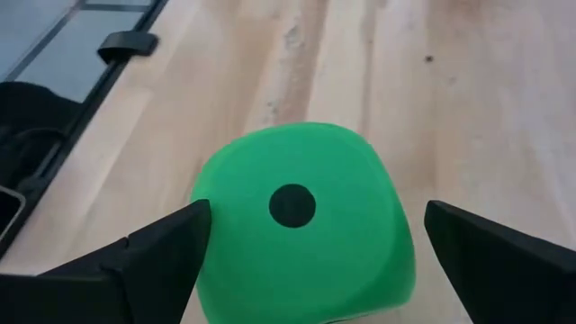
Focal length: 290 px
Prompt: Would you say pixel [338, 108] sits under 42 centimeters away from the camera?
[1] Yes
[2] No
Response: 1

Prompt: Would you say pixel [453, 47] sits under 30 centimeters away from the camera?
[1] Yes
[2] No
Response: 1

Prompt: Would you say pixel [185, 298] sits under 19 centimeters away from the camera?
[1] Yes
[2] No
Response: 1

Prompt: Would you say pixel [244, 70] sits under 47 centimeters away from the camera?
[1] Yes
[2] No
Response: 1

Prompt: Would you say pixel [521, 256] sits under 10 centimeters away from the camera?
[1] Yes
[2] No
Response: 1

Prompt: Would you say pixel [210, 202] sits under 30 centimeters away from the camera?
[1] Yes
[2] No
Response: 1

